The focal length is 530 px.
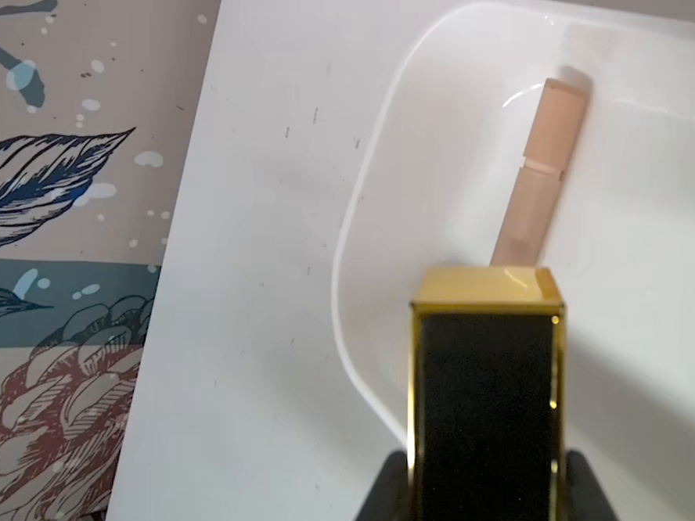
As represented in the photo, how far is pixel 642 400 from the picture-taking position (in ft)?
0.639

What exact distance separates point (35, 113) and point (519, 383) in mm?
617

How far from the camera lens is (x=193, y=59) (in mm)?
638

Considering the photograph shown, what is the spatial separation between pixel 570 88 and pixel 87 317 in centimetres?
58.3

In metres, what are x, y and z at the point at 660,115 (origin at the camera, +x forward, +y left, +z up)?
(0.189, -0.128, 0.055)

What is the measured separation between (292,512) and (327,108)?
0.256 m

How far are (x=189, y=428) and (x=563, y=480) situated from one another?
480 mm

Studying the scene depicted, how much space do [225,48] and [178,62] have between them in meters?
0.105

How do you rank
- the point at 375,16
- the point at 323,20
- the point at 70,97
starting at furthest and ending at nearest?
the point at 70,97 > the point at 323,20 > the point at 375,16

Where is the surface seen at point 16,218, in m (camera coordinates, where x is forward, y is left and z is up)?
(0.603, 0.308, 0.045)

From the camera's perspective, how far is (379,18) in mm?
354

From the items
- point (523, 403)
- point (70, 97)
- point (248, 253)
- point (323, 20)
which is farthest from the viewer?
point (70, 97)

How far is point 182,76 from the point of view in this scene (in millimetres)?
637

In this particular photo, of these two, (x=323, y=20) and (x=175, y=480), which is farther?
(x=175, y=480)

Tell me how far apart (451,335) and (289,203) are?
0.353m

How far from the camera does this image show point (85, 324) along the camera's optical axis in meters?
0.659

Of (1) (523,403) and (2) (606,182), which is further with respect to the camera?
(2) (606,182)

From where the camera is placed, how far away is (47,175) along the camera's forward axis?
60.5 cm

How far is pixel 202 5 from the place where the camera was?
626 mm

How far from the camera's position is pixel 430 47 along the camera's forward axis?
219 millimetres

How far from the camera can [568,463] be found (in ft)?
0.285

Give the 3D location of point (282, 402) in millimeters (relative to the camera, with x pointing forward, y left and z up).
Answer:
(407, 39, -89)

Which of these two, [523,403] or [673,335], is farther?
[673,335]
